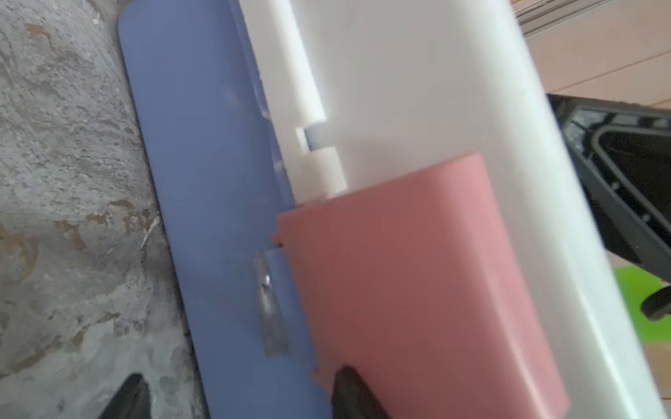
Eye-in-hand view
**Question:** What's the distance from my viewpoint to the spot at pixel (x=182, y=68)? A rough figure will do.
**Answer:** About 13 centimetres from the camera.

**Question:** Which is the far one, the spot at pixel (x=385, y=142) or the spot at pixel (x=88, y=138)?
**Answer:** The spot at pixel (x=88, y=138) is deeper.

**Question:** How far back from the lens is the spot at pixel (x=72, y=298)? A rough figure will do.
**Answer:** Looks like 12 centimetres.

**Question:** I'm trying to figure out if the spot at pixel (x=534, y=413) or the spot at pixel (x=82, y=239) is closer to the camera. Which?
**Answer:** The spot at pixel (x=534, y=413).

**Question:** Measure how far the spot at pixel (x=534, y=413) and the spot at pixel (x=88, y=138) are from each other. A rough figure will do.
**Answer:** 14 centimetres or so.

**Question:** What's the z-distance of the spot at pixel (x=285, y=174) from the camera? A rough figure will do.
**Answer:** I'd say 11 centimetres.

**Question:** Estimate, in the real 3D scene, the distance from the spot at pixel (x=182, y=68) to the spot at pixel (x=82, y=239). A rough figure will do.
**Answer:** Around 7 centimetres.

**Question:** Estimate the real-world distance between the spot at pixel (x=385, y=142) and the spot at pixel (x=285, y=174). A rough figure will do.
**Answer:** It comes to 3 centimetres.

